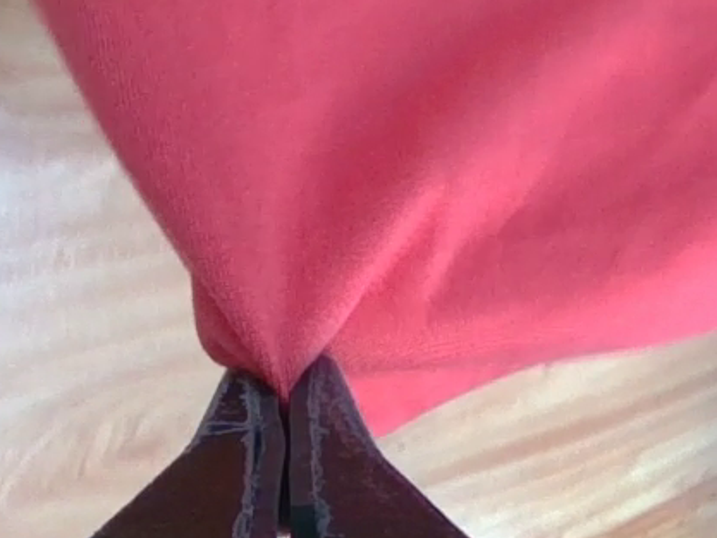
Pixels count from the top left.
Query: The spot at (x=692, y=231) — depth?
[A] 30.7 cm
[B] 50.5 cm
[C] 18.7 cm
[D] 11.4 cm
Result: [C]
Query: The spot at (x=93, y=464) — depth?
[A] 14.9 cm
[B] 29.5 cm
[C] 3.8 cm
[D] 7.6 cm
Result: [B]
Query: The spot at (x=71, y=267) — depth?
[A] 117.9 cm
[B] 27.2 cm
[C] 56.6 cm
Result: [B]
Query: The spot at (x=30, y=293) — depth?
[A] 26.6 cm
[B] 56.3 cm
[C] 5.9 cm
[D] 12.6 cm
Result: [A]
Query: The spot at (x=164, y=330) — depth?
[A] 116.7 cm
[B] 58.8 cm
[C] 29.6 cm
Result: [C]
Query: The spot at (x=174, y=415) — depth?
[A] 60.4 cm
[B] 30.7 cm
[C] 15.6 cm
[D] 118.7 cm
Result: [B]
